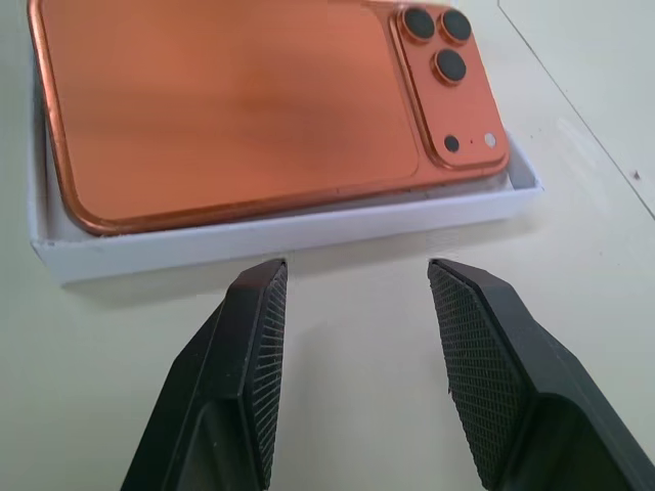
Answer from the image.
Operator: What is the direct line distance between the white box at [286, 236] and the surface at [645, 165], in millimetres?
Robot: Approximately 235mm.
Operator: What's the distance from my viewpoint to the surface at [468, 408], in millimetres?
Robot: It's roughly 77mm from the lens.
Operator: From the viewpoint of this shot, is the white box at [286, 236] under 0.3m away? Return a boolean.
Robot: True
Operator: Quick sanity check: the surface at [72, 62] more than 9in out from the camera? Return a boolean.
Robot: False
